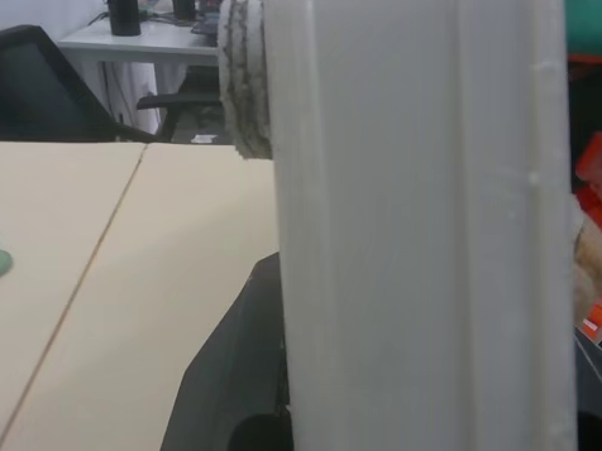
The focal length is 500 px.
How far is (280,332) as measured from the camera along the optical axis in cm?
6.8

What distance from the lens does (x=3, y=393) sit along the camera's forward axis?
32.9cm

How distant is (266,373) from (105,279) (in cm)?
39.9

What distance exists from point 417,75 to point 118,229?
1.544 ft

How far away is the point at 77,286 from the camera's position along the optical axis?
42.0cm

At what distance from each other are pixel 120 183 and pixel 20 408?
29.8 centimetres

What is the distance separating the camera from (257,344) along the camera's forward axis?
67 mm

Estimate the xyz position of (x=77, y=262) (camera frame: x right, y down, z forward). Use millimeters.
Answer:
(-197, 33, 446)

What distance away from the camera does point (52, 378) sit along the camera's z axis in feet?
1.12

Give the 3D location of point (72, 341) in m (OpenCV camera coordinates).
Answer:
(-0.168, 0.086, 0.370)

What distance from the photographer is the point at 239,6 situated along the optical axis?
0.07m

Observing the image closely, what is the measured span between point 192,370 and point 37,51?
1.13m

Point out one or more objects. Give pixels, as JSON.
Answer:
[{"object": "box", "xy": [420, 236]}]

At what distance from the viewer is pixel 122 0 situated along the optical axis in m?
1.26

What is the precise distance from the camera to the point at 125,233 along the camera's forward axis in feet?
1.59
